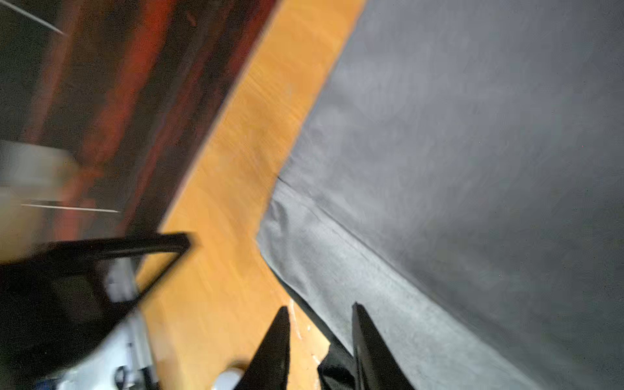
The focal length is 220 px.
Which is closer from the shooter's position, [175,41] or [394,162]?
[394,162]

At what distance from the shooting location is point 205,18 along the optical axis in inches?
12.39

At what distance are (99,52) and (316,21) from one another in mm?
276

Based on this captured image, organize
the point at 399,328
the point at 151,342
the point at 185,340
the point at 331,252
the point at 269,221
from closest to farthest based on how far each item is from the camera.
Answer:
the point at 399,328 < the point at 331,252 < the point at 269,221 < the point at 185,340 < the point at 151,342

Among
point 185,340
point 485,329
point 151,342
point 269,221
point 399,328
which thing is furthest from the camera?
point 151,342

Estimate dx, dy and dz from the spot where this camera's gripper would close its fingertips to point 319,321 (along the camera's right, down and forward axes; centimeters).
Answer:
(0.6, 4.9, 8.9)

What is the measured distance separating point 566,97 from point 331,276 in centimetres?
17.3

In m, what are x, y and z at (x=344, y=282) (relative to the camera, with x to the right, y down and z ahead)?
(0.027, 0.065, 0.172)

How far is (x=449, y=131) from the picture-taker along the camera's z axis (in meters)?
0.139

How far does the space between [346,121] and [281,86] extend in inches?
4.35

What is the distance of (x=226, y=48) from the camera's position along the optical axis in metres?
0.348

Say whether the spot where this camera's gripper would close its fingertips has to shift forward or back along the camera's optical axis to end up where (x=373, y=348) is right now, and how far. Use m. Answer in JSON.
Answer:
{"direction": "back", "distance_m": 0.024}

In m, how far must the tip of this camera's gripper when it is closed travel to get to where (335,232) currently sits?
0.087

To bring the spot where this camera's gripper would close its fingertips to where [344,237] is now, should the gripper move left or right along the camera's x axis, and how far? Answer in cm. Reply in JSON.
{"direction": "right", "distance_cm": 2.6}

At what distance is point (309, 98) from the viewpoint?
0.715 feet

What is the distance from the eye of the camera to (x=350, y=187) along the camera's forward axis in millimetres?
171

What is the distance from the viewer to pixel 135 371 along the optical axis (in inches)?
13.03

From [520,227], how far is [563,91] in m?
0.070

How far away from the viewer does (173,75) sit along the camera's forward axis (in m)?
0.331

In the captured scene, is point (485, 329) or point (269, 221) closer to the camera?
point (485, 329)

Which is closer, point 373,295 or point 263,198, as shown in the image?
point 373,295

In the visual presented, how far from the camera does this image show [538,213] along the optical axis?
0.386 feet

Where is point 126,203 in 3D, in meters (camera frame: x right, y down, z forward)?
(-0.335, 0.016, 0.397)

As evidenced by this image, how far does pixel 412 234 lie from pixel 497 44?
0.120 meters

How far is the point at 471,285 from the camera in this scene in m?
0.132

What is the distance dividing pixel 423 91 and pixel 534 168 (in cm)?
7.6

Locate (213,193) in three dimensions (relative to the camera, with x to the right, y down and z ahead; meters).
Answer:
(-0.136, -0.002, 0.302)
